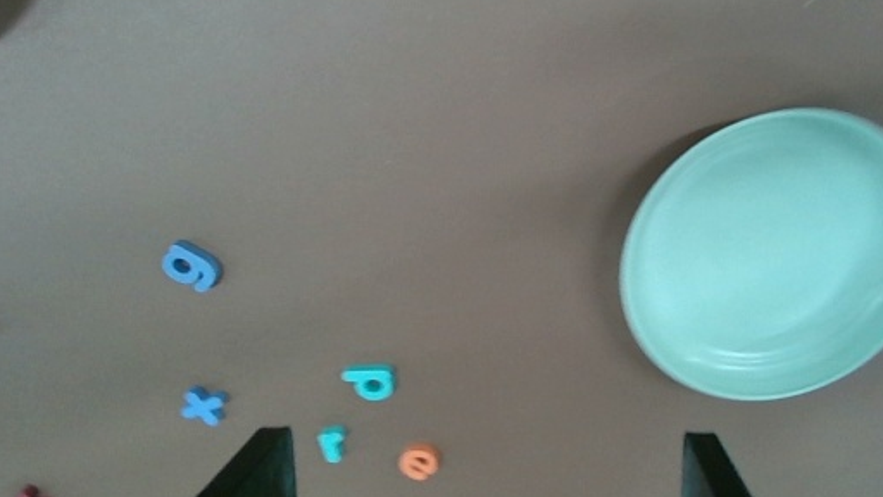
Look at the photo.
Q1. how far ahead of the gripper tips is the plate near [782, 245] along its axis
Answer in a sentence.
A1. Depth-wise, along the approach, the plate near [782, 245] lies in front of the fingers by 10.7in.

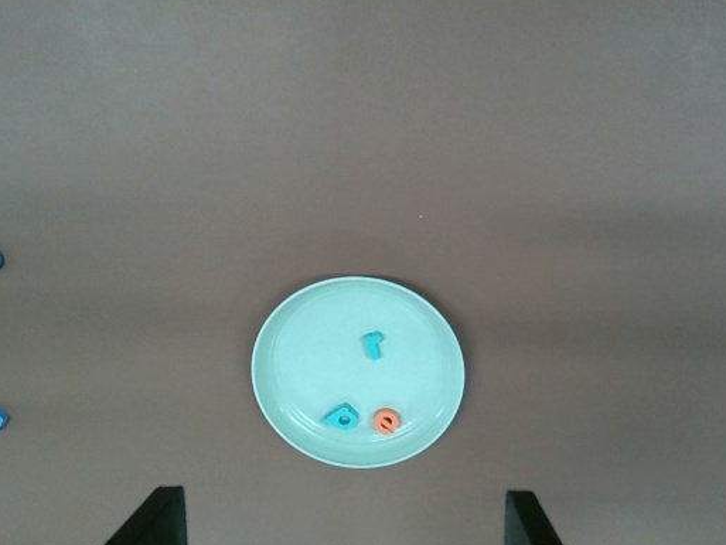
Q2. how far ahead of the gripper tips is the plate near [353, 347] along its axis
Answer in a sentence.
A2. Depth-wise, along the approach, the plate near [353, 347] lies in front of the fingers by 14.1in.

